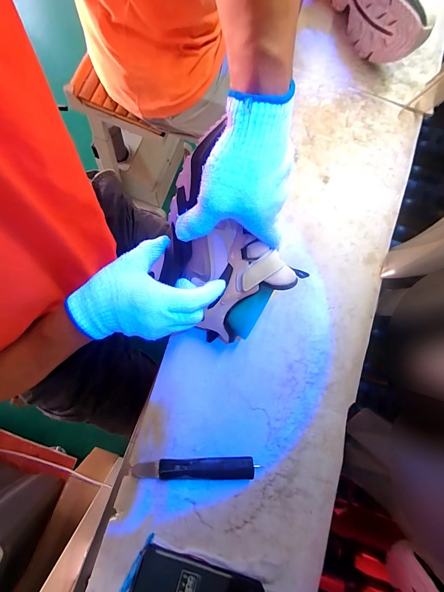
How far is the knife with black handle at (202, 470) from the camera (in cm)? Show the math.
Edge pixels: (131, 467), (259, 466)
Real size ≈ 17.7 cm
Apparent size = sqrt((259 - 131)^2 + (467 - 466)^2) = 128 px
Focal length ≈ 260 px
Distance from the camera = focal length * real size / apparent size = 260 * 17.7 / 128 = 36.0 cm
